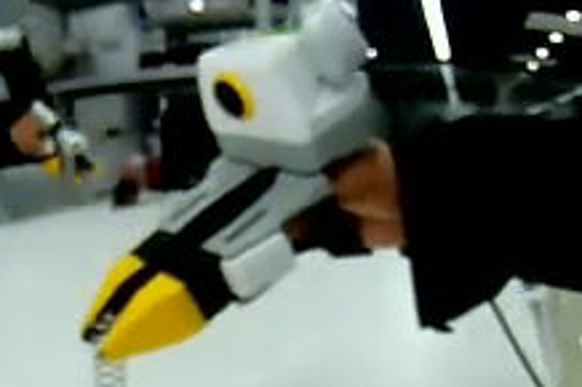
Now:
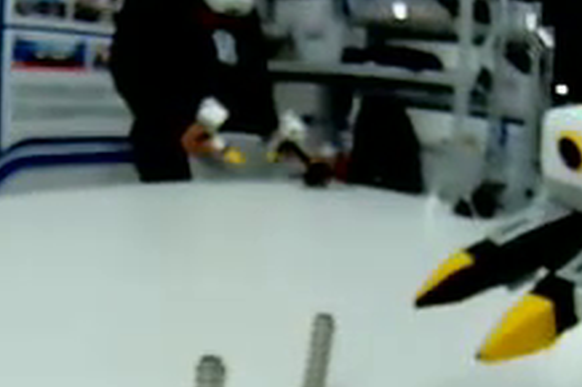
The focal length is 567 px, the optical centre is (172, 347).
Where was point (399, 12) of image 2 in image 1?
[196, 7]
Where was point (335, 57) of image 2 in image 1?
[133, 65]
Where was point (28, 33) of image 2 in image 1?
out of view
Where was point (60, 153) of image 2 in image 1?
out of view
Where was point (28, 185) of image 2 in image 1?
out of view
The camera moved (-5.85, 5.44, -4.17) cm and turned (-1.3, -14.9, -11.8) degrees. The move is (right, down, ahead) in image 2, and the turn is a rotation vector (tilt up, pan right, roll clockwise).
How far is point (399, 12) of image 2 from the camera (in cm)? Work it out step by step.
Match in image 1: (196, 7)
Lens distortion: too large to triangulate
Depth by eye ≈ 351.7 cm
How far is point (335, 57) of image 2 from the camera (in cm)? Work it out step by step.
Match in image 1: (133, 65)
Lens distortion: too large to triangulate
Depth by eye ≈ 242.6 cm
